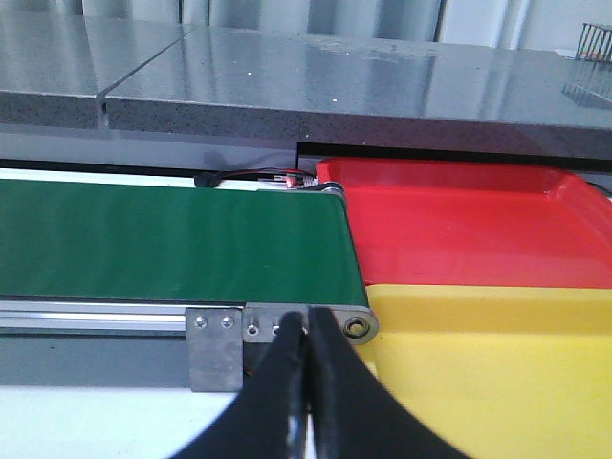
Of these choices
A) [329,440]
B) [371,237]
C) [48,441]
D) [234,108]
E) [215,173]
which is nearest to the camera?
[329,440]

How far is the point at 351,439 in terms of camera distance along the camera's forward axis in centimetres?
6.4

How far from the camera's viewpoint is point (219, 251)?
328mm

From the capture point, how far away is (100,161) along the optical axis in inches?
23.22

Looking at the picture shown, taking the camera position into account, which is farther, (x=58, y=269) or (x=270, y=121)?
(x=270, y=121)

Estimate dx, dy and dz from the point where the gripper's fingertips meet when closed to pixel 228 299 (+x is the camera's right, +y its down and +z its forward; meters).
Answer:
(-0.050, 0.017, 0.166)

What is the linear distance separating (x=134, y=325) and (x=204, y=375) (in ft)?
0.184

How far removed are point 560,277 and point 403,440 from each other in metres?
0.453

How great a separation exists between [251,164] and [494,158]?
0.308 metres

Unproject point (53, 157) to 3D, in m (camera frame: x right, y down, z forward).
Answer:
(-0.317, -0.077, 0.585)

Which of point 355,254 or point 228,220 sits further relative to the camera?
point 228,220

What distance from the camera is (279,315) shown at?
28.2 cm

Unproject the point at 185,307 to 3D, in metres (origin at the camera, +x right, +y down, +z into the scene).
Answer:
(-0.074, 0.053, 0.282)

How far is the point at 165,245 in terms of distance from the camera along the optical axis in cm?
33.1

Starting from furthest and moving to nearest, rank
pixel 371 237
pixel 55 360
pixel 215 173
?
pixel 215 173 > pixel 371 237 > pixel 55 360

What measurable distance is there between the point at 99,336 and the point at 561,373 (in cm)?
33.6

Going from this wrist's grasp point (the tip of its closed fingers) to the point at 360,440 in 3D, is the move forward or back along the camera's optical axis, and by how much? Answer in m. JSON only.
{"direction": "back", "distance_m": 0.053}

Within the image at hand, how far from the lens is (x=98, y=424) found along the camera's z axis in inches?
11.22

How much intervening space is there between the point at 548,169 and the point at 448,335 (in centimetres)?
33.0

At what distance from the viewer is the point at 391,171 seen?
23.11 inches

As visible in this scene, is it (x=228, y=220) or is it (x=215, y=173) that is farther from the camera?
(x=215, y=173)

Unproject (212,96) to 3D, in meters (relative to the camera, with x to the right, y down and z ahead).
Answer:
(-0.116, -0.148, 0.565)

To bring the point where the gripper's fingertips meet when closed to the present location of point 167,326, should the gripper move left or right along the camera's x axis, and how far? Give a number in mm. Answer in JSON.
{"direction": "left", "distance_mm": 87}

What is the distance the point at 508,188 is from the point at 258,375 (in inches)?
22.94

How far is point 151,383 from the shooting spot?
1.035ft

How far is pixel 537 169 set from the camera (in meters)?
0.590

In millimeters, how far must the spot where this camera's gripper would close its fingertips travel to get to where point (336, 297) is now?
177
